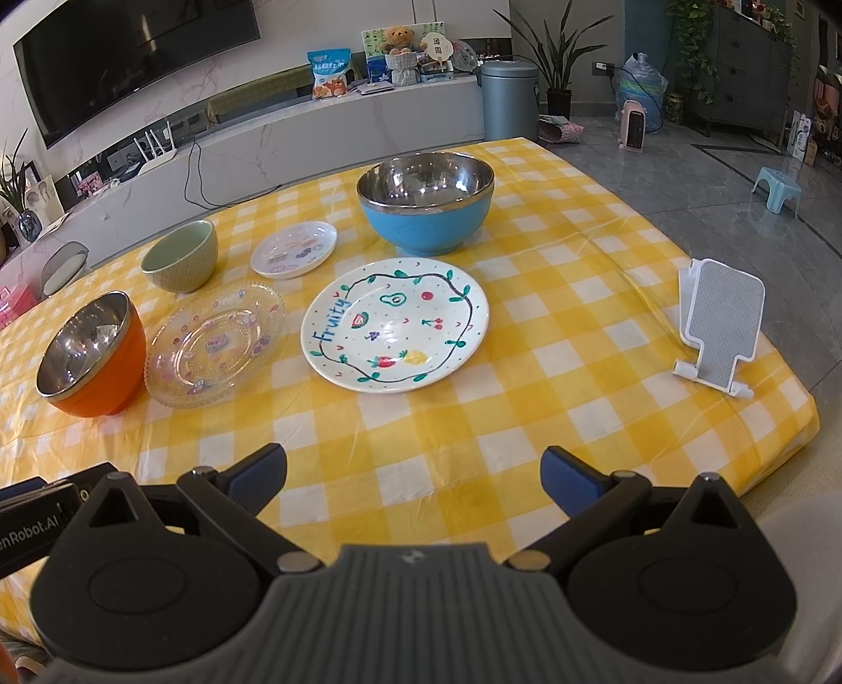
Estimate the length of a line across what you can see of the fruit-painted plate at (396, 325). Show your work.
Actual span: about 14.7 cm
Edges: (301, 343), (489, 308)
Span in the image = sqrt((489 - 301)^2 + (343 - 308)^2) = 191 px
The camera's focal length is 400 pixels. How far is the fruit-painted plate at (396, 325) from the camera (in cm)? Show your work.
Distance from the camera = focal length * actual span / span in the image = 400 * 14.7 / 191 = 30.8 cm
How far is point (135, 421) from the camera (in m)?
0.283
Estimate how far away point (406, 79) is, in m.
1.457
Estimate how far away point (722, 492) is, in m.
0.068
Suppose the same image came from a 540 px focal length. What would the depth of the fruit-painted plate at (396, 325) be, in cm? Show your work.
Distance from the camera = focal length * actual span / span in the image = 540 * 14.7 / 191 = 41.6 cm
